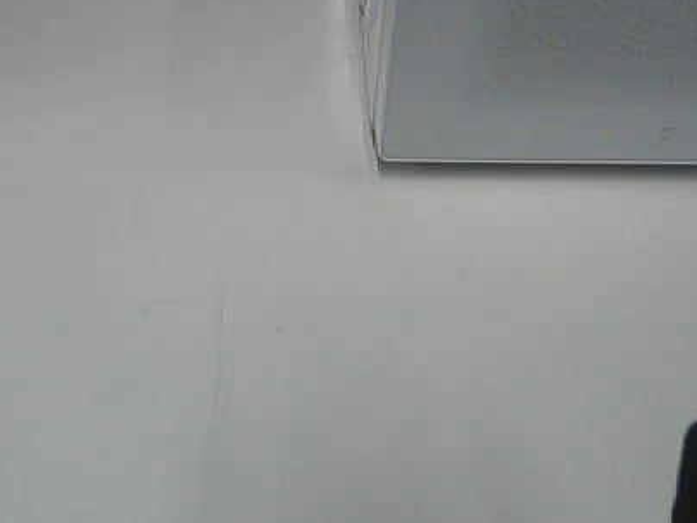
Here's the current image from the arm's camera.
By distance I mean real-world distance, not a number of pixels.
line length the point at (x=25, y=230) to the point at (x=602, y=47) ... 34.6 cm
range to the point at (x=675, y=154) ... 53.9 cm
the point at (x=602, y=47) depth estimate ... 48.2 cm
distance camera to the point at (x=323, y=275) ... 48.3 cm
the point at (x=628, y=151) → the point at (x=323, y=275) length ... 21.0 cm
more distant: the point at (x=468, y=358) or the point at (x=628, y=151) ... the point at (x=628, y=151)
the point at (x=271, y=294) camera depth ... 47.2 cm
the point at (x=25, y=230) observed depth ... 49.9 cm
